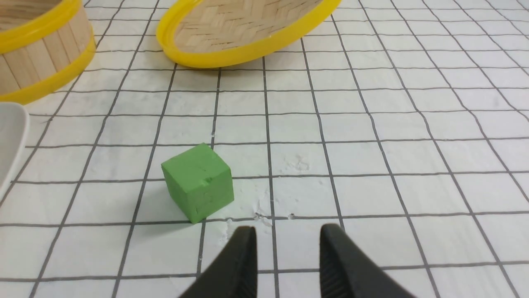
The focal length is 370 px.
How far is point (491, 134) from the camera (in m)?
0.333
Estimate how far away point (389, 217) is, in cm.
26.6
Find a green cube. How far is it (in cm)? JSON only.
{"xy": [198, 182], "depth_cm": 24.2}
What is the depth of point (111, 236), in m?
0.251
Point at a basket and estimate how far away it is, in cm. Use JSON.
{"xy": [37, 46], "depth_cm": 33.8}
